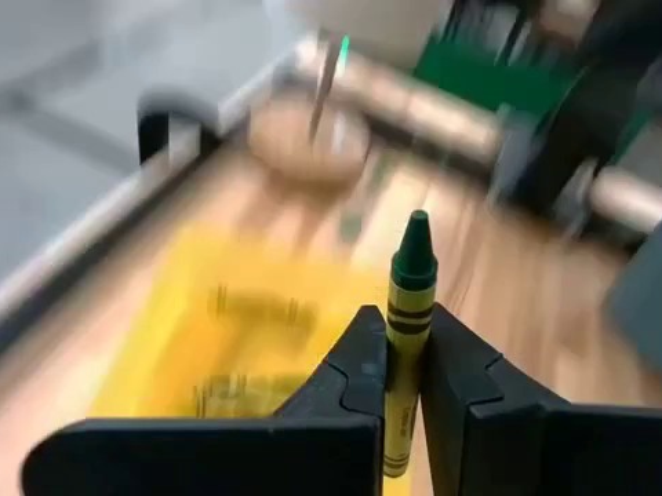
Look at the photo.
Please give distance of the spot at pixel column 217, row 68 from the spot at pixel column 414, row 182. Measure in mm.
approx 2040 mm
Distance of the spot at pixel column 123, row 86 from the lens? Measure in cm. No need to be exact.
I'd say 202 cm.
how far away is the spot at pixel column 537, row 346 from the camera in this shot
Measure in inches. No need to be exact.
The spot at pixel column 537, row 346 sits about 17 in away.
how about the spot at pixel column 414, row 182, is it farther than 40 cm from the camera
Yep
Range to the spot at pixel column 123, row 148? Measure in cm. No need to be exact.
It's roughly 175 cm from the lens.
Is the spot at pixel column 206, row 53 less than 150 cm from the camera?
Nope
